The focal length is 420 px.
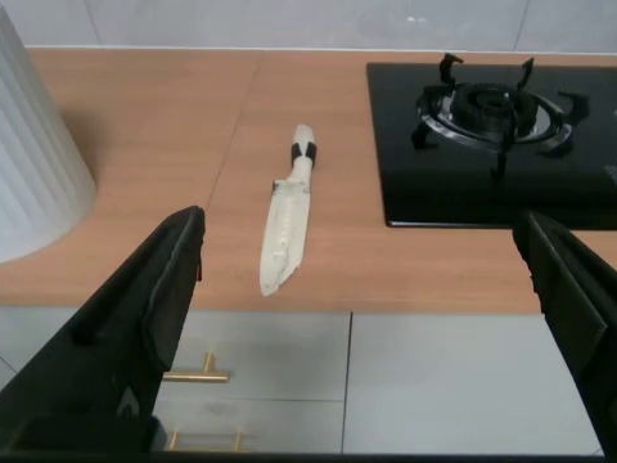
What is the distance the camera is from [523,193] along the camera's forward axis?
1.509 ft

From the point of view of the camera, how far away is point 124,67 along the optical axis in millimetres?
728

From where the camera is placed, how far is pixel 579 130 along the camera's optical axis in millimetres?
554

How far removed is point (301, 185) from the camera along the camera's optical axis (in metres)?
0.452

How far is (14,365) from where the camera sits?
1.605 feet

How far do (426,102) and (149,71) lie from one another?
458mm

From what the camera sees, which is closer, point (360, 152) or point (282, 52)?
point (360, 152)

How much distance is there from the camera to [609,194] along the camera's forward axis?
0.459m

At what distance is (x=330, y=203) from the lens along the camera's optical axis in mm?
454

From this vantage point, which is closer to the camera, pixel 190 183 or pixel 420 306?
pixel 420 306

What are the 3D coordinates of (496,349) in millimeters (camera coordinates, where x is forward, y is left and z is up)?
(437, -201, -125)

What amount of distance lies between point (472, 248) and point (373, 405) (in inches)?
11.65

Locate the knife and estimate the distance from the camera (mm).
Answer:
(286, 220), 416 mm

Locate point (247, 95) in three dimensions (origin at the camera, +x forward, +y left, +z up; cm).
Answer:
(64.3, 9.2, 20.6)

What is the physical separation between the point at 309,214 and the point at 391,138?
6.96 inches

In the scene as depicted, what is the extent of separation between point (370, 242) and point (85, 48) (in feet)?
2.338

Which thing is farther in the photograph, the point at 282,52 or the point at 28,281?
the point at 282,52

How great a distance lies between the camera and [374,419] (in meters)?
0.620
